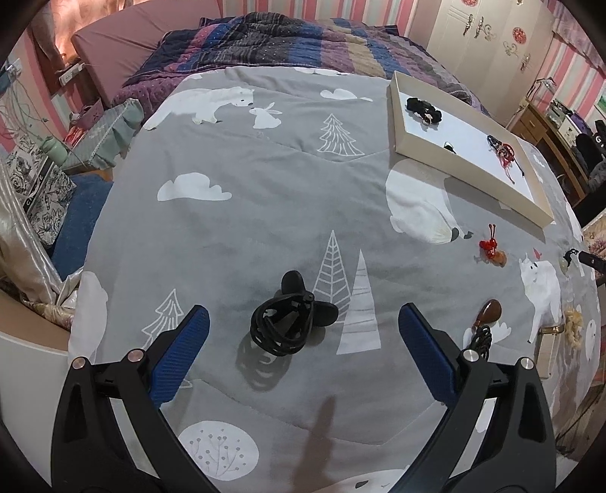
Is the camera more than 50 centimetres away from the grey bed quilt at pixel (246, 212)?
no

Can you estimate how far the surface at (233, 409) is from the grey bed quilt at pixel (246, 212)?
approx. 15.7 centimetres

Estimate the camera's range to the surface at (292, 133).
approx. 25.2 centimetres

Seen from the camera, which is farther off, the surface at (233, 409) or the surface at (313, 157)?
the surface at (313, 157)

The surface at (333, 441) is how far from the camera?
approx. 12.2 centimetres

